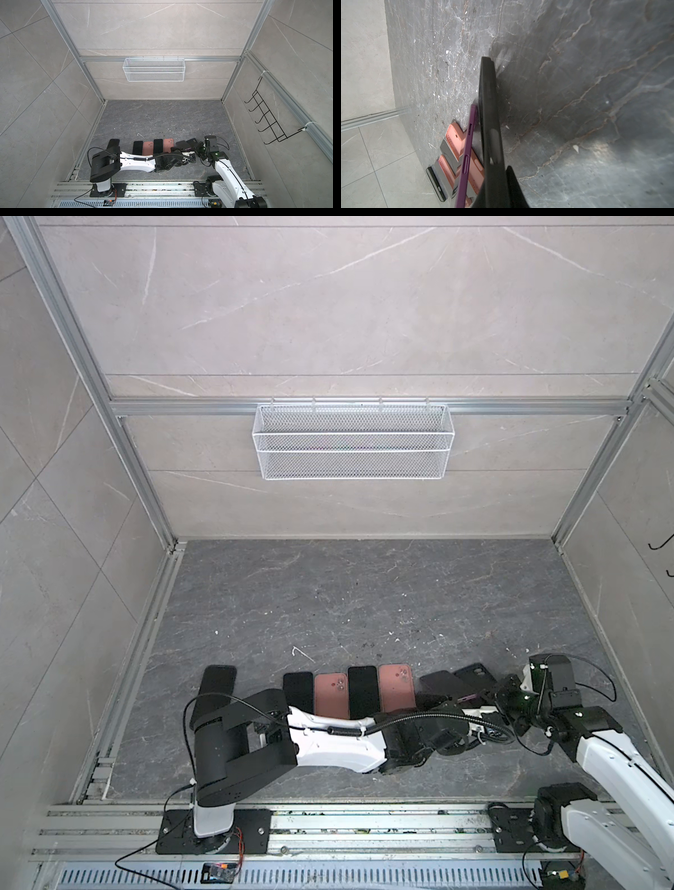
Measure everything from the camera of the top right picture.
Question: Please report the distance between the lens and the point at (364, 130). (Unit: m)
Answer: 0.675

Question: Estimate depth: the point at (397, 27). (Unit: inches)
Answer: 13.1

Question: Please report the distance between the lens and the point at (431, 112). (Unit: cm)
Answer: 33.3

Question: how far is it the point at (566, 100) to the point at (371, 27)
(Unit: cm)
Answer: 63.6

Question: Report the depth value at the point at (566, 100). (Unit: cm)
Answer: 10.4

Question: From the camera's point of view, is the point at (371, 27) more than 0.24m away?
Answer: yes

